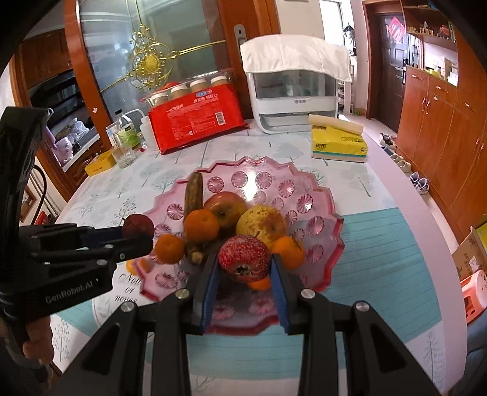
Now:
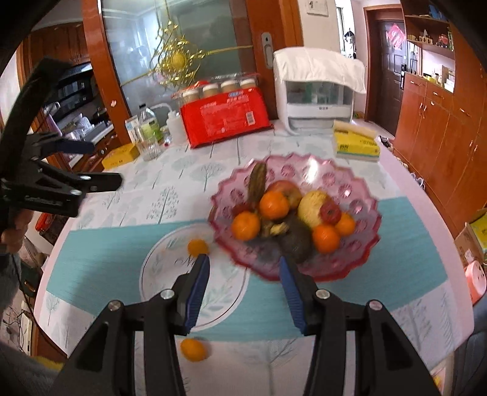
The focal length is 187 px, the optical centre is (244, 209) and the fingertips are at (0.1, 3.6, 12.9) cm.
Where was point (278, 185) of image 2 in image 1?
[218, 198]
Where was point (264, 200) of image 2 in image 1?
[187, 220]
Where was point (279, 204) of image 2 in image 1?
[202, 225]
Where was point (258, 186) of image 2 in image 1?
[192, 200]
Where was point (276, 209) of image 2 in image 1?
[198, 232]
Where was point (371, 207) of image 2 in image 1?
[334, 227]
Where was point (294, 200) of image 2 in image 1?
[231, 218]
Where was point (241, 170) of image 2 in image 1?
[184, 181]
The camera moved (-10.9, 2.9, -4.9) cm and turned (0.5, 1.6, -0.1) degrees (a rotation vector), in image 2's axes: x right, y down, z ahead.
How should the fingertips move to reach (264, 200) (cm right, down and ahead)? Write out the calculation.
In image 1: (187, 220)
Lens distortion: small
Corrected for the turn = (187, 220) rotated by (-0.5, -1.6, 0.1) degrees = (181, 222)
Disparity in x = 181 - 264 = -83 px
Pixels from centre = 181 - 244 = -63 px
Depth = (focal length * move right - pixels from centre * move ahead) / disparity = (187 * (-10.9) - (-63) * (-4.9)) / (-83) = (-2038.3 - 308.7) / (-83) = -2347 / (-83) = 28.3 cm
Right of the camera = (x - centre x) * depth / focal length = (264 - 244) * 28.3 / 187 = 3.0 cm
Down from the camera = (y - centre y) * depth / focal length = (200 - 209) * 28.3 / 187 = -1.4 cm
From the fingertips = (right, down, depth) - fingertips = (3.0, -1.4, 28.3) - (0.1, 3.6, 12.9) = (2.9, -5.0, 15.4) cm
If I closed now, would that point be between the fingertips? no
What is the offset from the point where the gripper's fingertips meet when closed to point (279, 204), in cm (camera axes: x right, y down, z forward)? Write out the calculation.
In image 1: (202, 225)
Lens distortion: small
Corrected for the turn = (202, 225) rotated by (-0.5, -1.6, 0.1) degrees = (196, 227)
Disparity in x = 196 - 279 = -83 px
Pixels from centre = 196 - 244 = -48 px
Depth = (focal length * move right - pixels from centre * move ahead) / disparity = (187 * (-10.9) - (-48) * (-4.9)) / (-83) = (-2038.3 - 235.2) / (-83) = -2273.5 / (-83) = 27.4 cm
Right of the camera ~ 5.3 cm
Down from the camera ~ -0.8 cm
From the fingertips = (right, down, depth) - fingertips = (5.3, -0.8, 27.4) - (0.1, 3.6, 12.9) = (5.2, -4.4, 14.5) cm
If I closed now, would that point be between the fingertips? no
